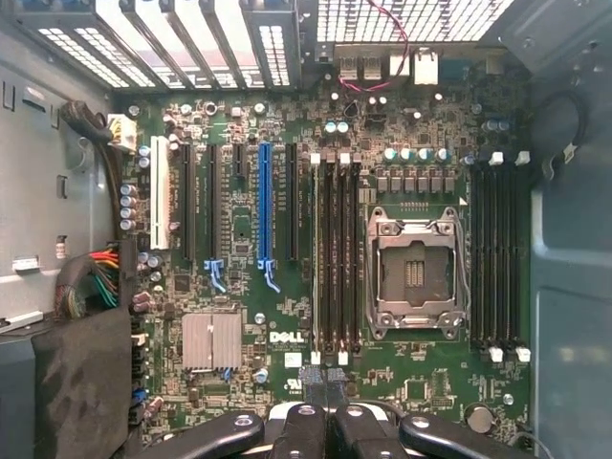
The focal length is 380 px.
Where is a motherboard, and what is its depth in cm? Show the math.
Location: (328, 227)
Opposite edges: (139, 255), (527, 252)
Span in pixels = sqrt((527 - 139)^2 + (255 - 252)^2) = 388 px
Real span: about 30.4 cm
Distance = focal length * real span / span in pixels = 380 * 30.4 / 388 = 29.8 cm
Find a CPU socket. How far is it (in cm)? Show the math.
Location: (411, 279)
Opposite edges: (415, 220), (415, 328)
Span in pixels = 328 - 220 = 108 px
Real span: about 8.4 cm
Distance = focal length * real span / span in pixels = 380 * 8.4 / 108 = 29.6 cm
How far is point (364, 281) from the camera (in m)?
0.295
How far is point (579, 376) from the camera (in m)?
0.243
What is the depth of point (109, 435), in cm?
24.6
